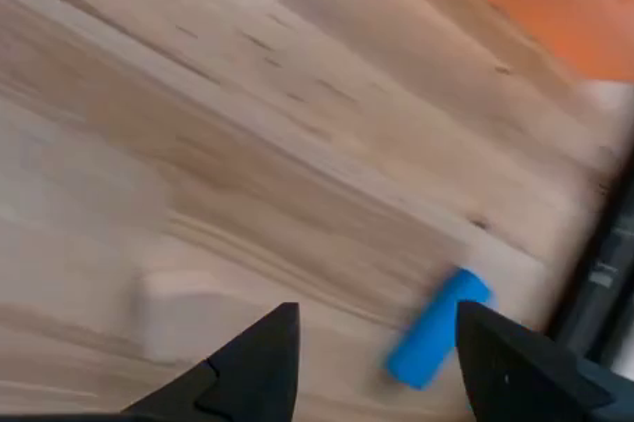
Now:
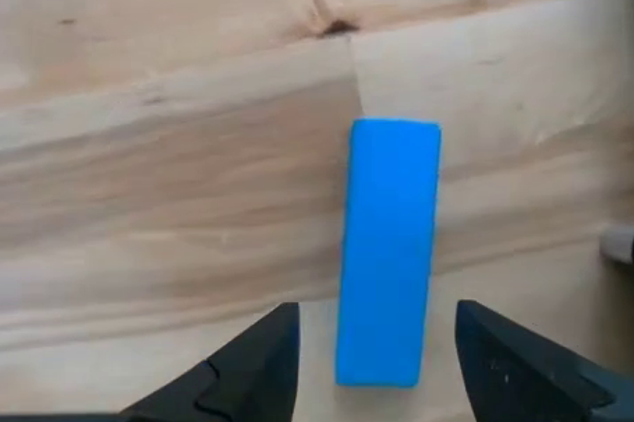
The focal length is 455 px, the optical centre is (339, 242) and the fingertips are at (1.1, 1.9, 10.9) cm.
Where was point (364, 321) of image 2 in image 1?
[418, 352]
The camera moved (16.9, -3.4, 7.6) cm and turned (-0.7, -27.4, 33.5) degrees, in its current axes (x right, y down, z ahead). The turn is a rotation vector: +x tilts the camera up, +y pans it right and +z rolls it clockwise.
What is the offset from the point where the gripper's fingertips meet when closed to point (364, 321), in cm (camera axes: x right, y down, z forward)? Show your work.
Same point in image 1: (418, 352)
Lens distortion: small
Corrected for the turn = (418, 352) rotated by (0.7, 27.4, -33.5) degrees = (736, 222)
Shift in x = 736 - 364 = 372 px
Pixels from centre = 736 - 339 = 397 px
Depth = (focal length * move right - pixels from centre * move ahead) / shift = (455 * 16.9 - 397 * 7.6) / 372 = (7689.5 - 3017.2) / 372 = 4672.3 / 372 = 12.6 cm
Right of the camera = (x - centre x) * depth / focal length = (364 - 339) * 12.6 / 455 = 0.7 cm
Down from the camera = (y - centre y) * depth / focal length = (321 - 242) * 12.6 / 455 = 2.2 cm
From the fingertips = (right, down, depth) - fingertips = (0.7, 2.2, 12.6) - (1.1, 1.9, 10.9) = (-0.4, 0.3, 1.7) cm
If I closed now, would that point be between the fingertips? maybe
